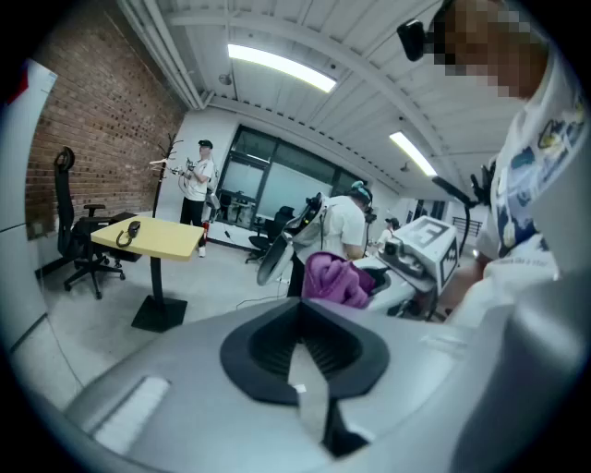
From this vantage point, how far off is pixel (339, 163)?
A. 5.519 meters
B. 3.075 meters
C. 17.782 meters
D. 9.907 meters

B. 3.075 meters

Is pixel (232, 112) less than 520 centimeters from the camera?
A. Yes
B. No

A. Yes

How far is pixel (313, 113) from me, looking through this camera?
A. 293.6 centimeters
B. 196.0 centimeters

B. 196.0 centimeters

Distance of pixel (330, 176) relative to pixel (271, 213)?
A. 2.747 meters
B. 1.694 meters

B. 1.694 meters

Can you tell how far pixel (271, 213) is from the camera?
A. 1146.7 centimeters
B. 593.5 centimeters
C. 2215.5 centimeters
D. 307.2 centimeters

D. 307.2 centimeters

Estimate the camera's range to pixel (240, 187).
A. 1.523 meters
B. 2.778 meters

B. 2.778 meters

